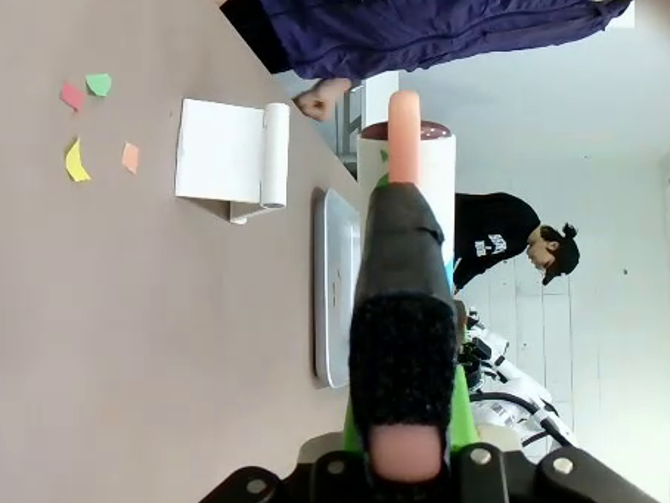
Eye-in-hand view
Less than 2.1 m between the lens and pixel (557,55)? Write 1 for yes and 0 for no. 0
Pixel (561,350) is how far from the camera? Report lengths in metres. 3.839 m
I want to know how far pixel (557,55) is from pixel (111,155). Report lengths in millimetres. 3338 mm
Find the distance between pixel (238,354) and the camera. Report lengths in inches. 24.4 in
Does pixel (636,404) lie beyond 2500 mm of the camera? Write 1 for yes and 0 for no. 1
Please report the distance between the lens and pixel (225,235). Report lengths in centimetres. 60.4 cm
